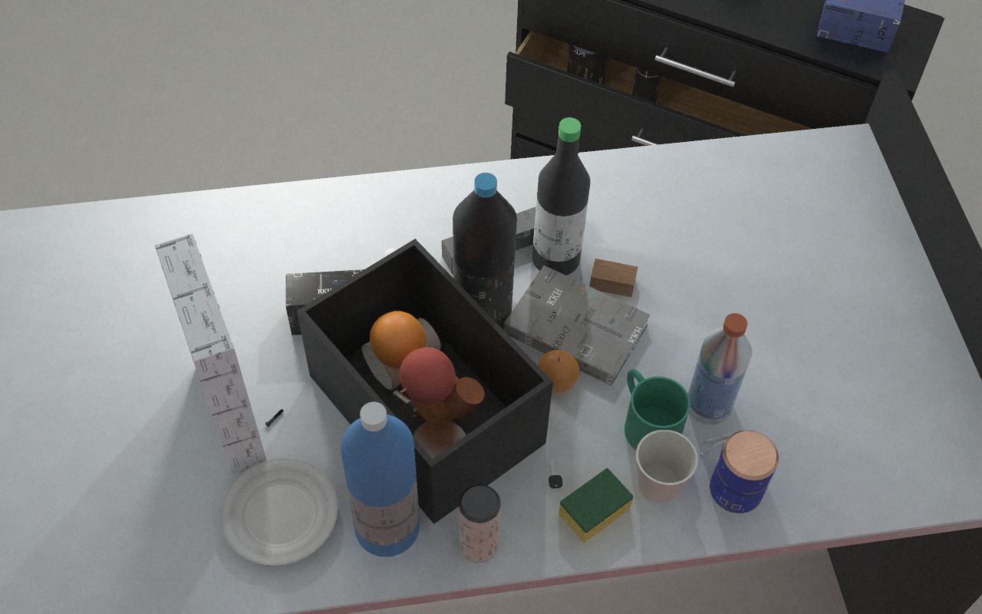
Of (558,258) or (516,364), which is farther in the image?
(558,258)

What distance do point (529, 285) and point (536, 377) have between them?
10.86 inches

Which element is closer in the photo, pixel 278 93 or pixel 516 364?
pixel 516 364

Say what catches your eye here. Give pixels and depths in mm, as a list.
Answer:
- block (613, 277): 1853 mm
- book (577, 324): 1808 mm

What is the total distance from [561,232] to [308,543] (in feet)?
1.90

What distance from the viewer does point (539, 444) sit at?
171.2 cm

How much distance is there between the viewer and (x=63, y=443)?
171.1 centimetres

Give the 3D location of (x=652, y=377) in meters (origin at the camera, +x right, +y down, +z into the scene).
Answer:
(0.225, 0.099, 1.692)

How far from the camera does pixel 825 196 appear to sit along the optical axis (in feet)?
6.54

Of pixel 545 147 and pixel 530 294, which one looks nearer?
pixel 530 294

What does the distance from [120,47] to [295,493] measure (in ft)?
6.73

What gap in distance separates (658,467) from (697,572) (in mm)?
869

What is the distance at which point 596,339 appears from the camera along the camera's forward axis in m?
1.79

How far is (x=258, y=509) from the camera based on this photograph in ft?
5.43

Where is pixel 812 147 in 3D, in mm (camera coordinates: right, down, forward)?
(545, -270, 2055)

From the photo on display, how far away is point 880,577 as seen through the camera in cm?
226.0

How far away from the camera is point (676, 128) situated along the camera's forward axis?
239.0 cm

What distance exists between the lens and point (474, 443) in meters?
1.55
